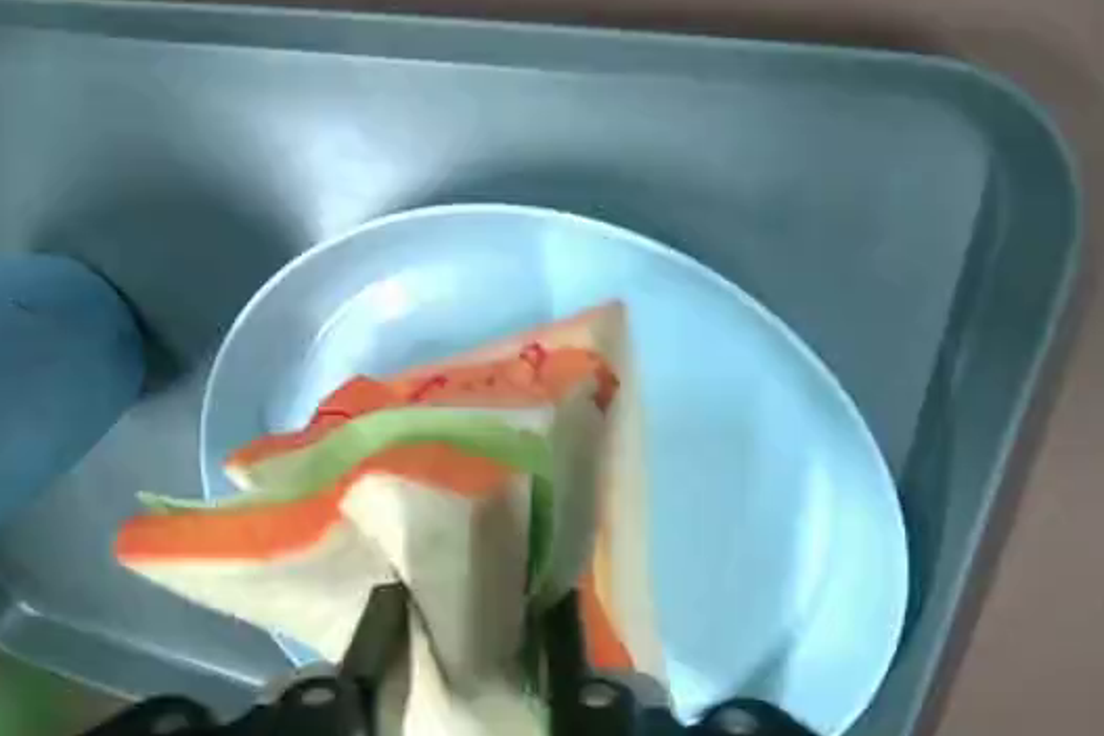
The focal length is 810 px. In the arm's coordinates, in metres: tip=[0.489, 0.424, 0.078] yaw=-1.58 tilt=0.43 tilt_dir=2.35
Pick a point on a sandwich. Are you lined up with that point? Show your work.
Sandwich: pixel (445, 510)
Spot straight below the gripper: (477, 627)
Error right in the picture ≈ 0.000 m
Error up in the picture ≈ 0.035 m
Picture right, in the arm's axes = (cos(yaw), sin(yaw)) = (cos(-1.58), sin(-1.58)) = (-0.009, -1.000)
Picture up, in the arm's axes = (-sin(yaw), cos(yaw)) = (1.000, -0.009)
Move = error right × picture right + error up × picture up = 0.000 × (-0.009, -1.000) + 0.035 × (1.000, -0.009) = (0.035, 0.000) m
New position = tip + move = (0.489, 0.424) + (0.035, 0.000) = (0.524, 0.424) m
Distance to move = √(0.035² + 0.000²) = 0.035 m
Lined up (within 0.02 m)? 0.035 ≥ 0.02, so no
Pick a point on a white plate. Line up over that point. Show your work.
White plate: pixel (748, 527)
Spot straight below the gripper: (477, 627)
Error right in the picture ≈ 0.047 m
Error up in the picture ≈ -0.009 m (as if seen from straight overhead; perspective puts the point's pixel above the landing spot)
Picture right, in the arm's axes = (cos(yaw), sin(yaw)) = (cos(-1.58), sin(-1.58)) = (-0.009, -1.000)
Picture up, in the arm's axes = (-sin(yaw), cos(yaw)) = (1.000, -0.009)
Move = error right × picture right + error up × picture up = 0.047 × (-0.009, -1.000) + (-0.009) × (1.000, -0.009) = (-0.009, -0.047) m
New position = tip + move = (0.489, 0.424) + (-0.009, -0.047) = (0.480, 0.377) m
Distance to move = √((-0.009)² + (-0.047)²) = 0.048 m
Already lined up (within 0.02 m)? 0.048 ≥ 0.02, so no
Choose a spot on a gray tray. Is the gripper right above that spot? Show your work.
Gray tray: pixel (732, 112)
Spot straight below the gripper: (477, 627)
Error right in the picture ≈ 0.034 m
Error up in the picture ≈ 0.088 m
Picture right, in the arm's axes = (cos(yaw), sin(yaw)) = (cos(-1.58), sin(-1.58)) = (-0.009, -1.000)
Picture up, in the arm's axes = (-sin(yaw), cos(yaw)) = (1.000, -0.009)
Move = error right × picture right + error up × picture up = 0.034 × (-0.009, -1.000) + 0.088 × (1.000, -0.009) = (0.088, -0.035) m
New position = tip + move = (0.489, 0.424) + (0.088, -0.035) = (0.577, 0.389) m
Distance to move = √(0.088² + (-0.035)²) = 0.095 m
Lined up (within 0.02 m)? 0.095 ≥ 0.02, so no
